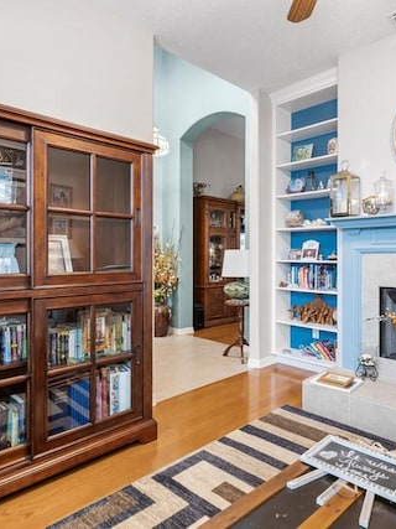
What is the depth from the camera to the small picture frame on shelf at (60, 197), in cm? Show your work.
Edges: (60, 184), (60, 207)
Actual span across the line of sight ≈ 13.5 cm
Span in pixels = 207 − 184 = 23 px
Focal length ≈ 370 px
Depth = focal length × actual span / span in pixels = 370 × 13.5 / 23 = 217.2 cm
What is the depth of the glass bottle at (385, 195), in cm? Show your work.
Edges: (381, 173), (389, 212)
Actual span across the line of sight ≈ 34.0 cm
Span in pixels = √((389 − 381)² + (212 − 173)²) = 40 px
Depth = focal length × actual span / span in pixels = 370 × 34.0 / 40 = 314.5 cm
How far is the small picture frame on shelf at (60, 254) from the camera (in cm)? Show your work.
Edges: (58, 234), (60, 274)
Actual span across the line of sight ≈ 23.5 cm
Span in pixels = √((60 − 58)² + (274 − 234)²) = 40 px
Depth = focal length × actual span / span in pixels = 370 × 23.5 / 40 = 217.4 cm
